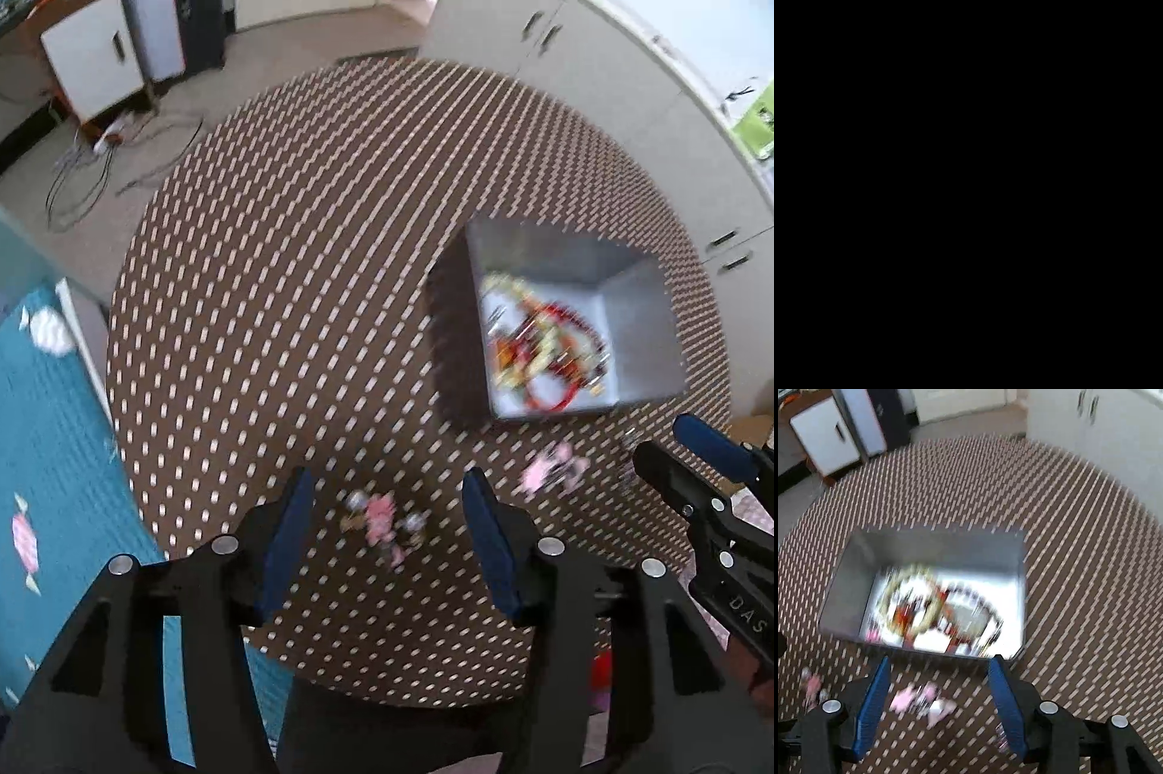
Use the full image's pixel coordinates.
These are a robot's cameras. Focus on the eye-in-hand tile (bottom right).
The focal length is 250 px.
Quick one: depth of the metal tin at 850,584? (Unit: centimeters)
20.1 cm or so.
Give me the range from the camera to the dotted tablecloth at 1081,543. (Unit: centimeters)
Roughly 25.7 cm.
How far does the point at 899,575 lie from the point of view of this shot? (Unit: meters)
It's about 0.239 m away.
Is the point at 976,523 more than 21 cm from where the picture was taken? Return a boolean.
True
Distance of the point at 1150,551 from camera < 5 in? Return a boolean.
False
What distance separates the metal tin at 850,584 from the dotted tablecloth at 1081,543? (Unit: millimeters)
About 239 mm.
